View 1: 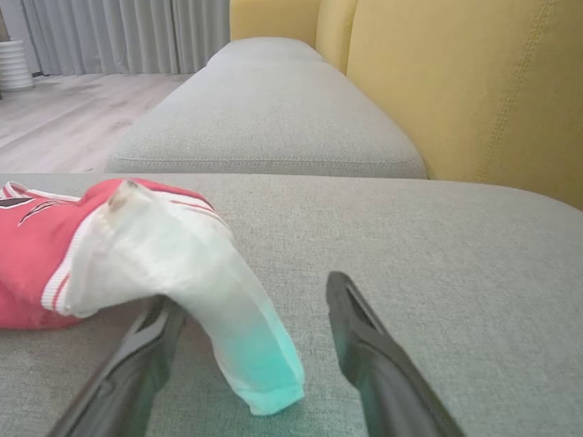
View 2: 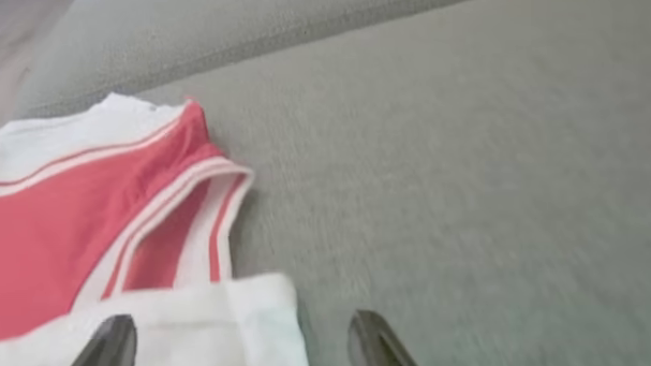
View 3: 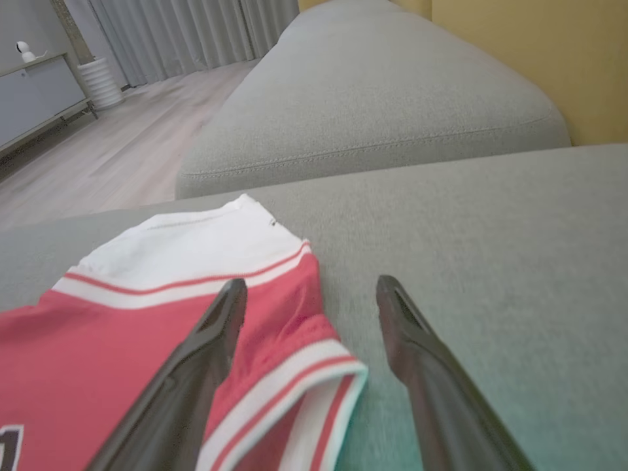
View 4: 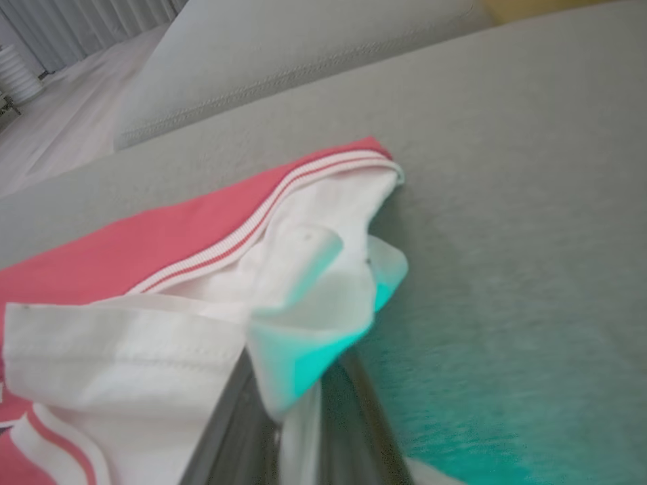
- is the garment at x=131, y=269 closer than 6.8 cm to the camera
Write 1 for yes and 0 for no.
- 0
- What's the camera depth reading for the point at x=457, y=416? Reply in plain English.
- In this image, the depth of the point at x=457, y=416 is roughly 9.1 cm.
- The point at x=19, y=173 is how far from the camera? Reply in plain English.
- The z-distance from the camera to the point at x=19, y=173 is 144.5 cm.
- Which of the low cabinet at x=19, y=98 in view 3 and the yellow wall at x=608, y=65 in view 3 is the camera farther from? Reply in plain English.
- Of the low cabinet at x=19, y=98 in view 3 and the yellow wall at x=608, y=65 in view 3, the camera is farther from the low cabinet.
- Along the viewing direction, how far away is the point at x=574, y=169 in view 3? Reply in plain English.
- The distance between the lens and the point at x=574, y=169 in view 3 is 22.9 cm.
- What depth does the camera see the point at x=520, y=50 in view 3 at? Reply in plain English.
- The camera sees the point at x=520, y=50 in view 3 at a depth of 55.7 cm.
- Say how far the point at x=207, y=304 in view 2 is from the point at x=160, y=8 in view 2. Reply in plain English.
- The real-world distance between the point at x=207, y=304 in view 2 and the point at x=160, y=8 in view 2 is approximately 51.4 cm.
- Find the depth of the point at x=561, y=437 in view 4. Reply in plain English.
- The point at x=561, y=437 in view 4 appears at a camera distance of 8.4 cm.
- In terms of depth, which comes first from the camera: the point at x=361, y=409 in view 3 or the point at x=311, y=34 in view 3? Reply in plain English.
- Depth-wise, of the point at x=361, y=409 in view 3 and the point at x=311, y=34 in view 3, the nearer is the point at x=361, y=409 in view 3.
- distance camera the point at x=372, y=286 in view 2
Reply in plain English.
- The depth at the point at x=372, y=286 in view 2 is 16.6 cm.
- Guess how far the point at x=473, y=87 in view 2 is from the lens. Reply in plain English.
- The point at x=473, y=87 in view 2 lies at roughly 25.9 cm from the camera.
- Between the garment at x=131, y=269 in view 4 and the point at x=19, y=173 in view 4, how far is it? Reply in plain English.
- Measured in 3D, the distance from the point at x=19, y=173 in view 4 to the garment at x=131, y=269 in view 4 is 189.6 cm.
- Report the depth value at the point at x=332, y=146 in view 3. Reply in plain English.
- Along the camera's viewing axis, the point at x=332, y=146 in view 3 is 42.5 cm out.
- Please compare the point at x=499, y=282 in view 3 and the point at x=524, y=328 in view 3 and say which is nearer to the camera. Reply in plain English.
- When the point at x=499, y=282 in view 3 and the point at x=524, y=328 in view 3 are compared by distance to the camera, the closer is the point at x=524, y=328 in view 3.
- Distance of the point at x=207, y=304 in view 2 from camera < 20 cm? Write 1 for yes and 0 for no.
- 1
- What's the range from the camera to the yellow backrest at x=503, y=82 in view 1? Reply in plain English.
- Measured from the camera, the yellow backrest at x=503, y=82 in view 1 is 49.3 cm away.
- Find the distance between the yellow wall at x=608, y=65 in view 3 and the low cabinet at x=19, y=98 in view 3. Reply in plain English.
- The direct distance between the yellow wall at x=608, y=65 in view 3 and the low cabinet at x=19, y=98 in view 3 works out to 278.6 cm.
